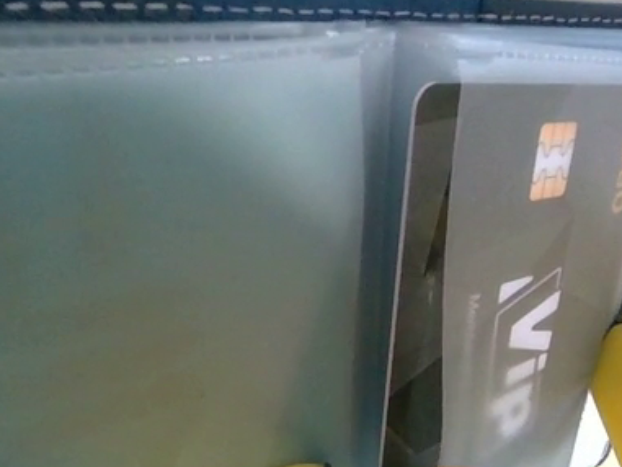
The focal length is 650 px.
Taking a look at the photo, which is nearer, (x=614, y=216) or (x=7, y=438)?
(x=7, y=438)

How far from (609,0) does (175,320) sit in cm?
9.3

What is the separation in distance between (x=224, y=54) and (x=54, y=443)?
0.042 meters

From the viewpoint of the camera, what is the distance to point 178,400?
0.236 ft

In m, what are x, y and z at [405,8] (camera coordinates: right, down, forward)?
(0.012, -0.029, 0.083)

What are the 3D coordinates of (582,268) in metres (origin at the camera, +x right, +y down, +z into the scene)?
(0.044, 0.006, 0.101)

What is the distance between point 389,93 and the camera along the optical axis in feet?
0.252

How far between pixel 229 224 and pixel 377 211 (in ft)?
0.066

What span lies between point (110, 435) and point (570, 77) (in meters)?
0.073

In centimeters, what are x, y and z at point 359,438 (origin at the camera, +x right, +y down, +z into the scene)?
(0.7, 2.9, 9.0)

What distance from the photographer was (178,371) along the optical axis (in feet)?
0.233

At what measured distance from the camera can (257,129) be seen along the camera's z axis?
0.069 meters

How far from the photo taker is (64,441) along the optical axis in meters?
0.065

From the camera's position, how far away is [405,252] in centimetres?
7.7

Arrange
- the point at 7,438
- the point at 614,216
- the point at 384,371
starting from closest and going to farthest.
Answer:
the point at 7,438 < the point at 384,371 < the point at 614,216

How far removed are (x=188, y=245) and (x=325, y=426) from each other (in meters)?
0.034

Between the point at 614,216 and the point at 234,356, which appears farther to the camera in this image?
the point at 614,216

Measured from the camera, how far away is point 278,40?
0.070 metres

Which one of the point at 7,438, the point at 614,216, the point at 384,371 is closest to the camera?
the point at 7,438

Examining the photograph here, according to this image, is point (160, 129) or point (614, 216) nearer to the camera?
point (160, 129)

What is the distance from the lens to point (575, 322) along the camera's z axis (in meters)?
0.106

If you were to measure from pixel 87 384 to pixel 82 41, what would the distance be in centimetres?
3.3

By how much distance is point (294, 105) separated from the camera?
71 millimetres
